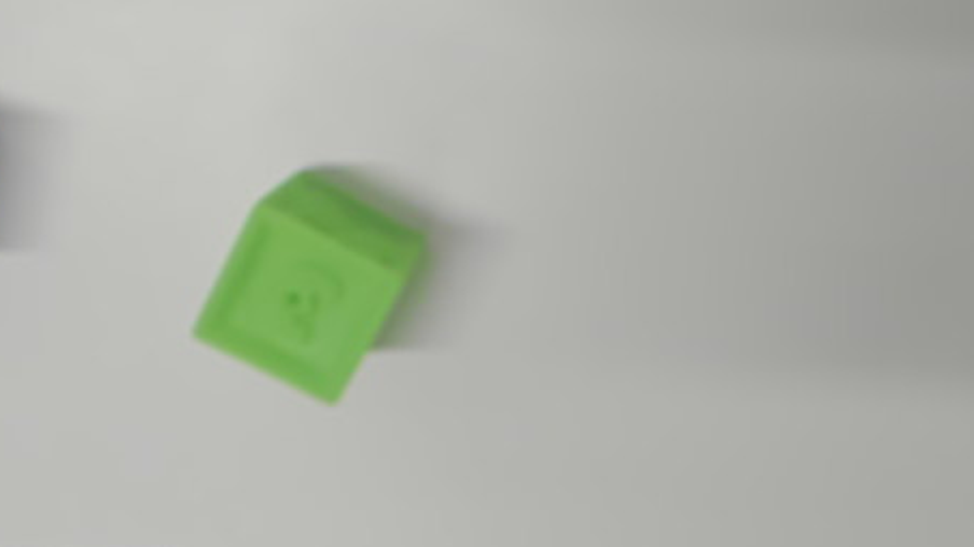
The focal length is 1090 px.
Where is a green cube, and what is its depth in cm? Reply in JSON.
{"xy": [311, 287], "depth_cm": 37.4}
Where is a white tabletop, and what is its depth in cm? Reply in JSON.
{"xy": [841, 218], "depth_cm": 42.3}
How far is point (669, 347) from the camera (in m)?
0.44
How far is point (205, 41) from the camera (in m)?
0.40
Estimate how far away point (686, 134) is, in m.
0.41
